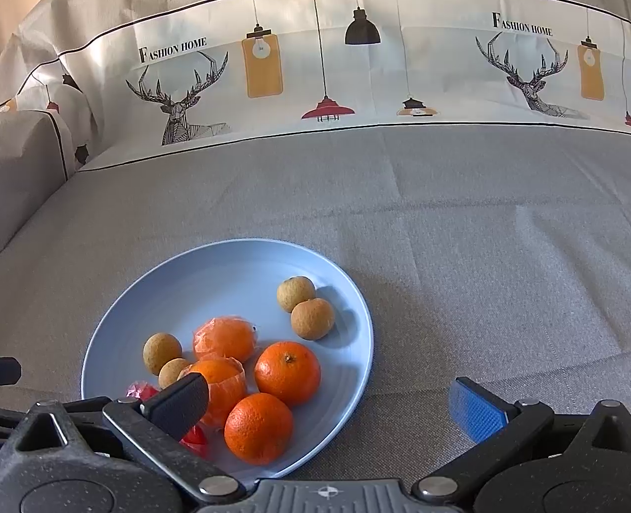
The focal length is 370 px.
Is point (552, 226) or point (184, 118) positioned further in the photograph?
point (184, 118)

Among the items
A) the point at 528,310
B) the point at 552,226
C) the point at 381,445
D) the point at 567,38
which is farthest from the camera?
the point at 567,38

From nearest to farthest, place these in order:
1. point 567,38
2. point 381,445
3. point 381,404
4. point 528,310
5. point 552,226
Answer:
point 381,445
point 381,404
point 528,310
point 552,226
point 567,38

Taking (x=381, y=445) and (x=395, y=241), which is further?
(x=395, y=241)

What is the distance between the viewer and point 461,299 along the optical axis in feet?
0.850

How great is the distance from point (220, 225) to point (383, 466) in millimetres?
275

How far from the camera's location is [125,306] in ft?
0.856

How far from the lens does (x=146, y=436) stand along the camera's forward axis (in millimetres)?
70

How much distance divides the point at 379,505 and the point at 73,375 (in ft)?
0.933

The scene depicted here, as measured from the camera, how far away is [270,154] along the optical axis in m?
0.475

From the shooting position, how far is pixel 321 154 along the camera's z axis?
1.486 feet

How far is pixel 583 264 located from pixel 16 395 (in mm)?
507

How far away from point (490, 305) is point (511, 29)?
54.8cm

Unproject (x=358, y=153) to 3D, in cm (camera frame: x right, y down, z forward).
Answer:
(5.2, -12.7, 44.6)

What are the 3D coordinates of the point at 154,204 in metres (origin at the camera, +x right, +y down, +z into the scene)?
(-0.194, -0.066, 0.422)

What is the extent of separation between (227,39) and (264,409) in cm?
59.0

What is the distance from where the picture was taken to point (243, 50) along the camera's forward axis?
21.73 inches

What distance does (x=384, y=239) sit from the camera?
1.052ft

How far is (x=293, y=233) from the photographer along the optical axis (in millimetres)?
343

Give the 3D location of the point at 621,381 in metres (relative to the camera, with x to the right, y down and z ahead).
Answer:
(0.207, 0.079, 0.180)

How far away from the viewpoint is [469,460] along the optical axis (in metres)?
0.061

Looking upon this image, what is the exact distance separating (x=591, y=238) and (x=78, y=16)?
86.5cm

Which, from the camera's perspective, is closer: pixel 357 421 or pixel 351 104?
pixel 357 421
